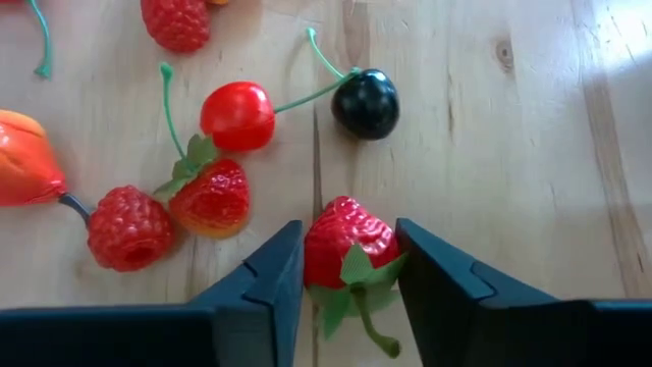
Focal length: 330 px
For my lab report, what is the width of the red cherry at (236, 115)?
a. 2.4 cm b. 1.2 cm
a

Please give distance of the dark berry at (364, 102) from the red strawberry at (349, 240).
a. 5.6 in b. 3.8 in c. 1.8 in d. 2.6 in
c

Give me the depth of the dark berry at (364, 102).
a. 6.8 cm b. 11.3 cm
b

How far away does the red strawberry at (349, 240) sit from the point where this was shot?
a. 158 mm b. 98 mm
b

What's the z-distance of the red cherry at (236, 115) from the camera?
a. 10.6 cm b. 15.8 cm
a

